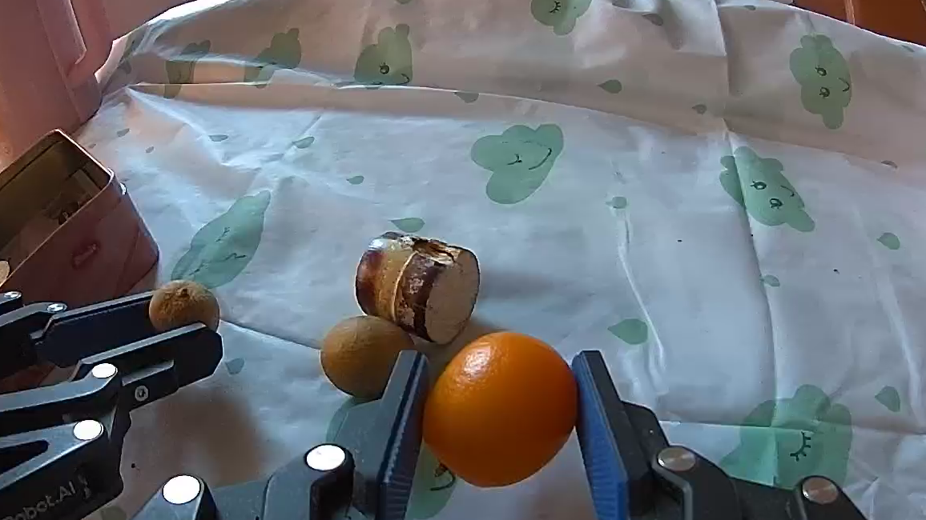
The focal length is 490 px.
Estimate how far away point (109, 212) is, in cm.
16.5
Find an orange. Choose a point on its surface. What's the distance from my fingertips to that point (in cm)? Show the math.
Where the fingertips would meet: at (499, 372), depth ≈ 12.9 cm
Orange: at (501, 410), depth ≈ 9.9 cm
Ahead = object depth − fingertip depth = 9.9 − 12.9 = -3.0 cm
Right of the fingertips ≈ 0.0 cm
Down from the fingertips ≈ 0.0 cm
Distance = √(ahead² + right² + down²) = √((-3.0)² + 0.0² + 0.0²) = 3.0 cm
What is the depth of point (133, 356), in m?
0.111
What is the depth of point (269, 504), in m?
0.062
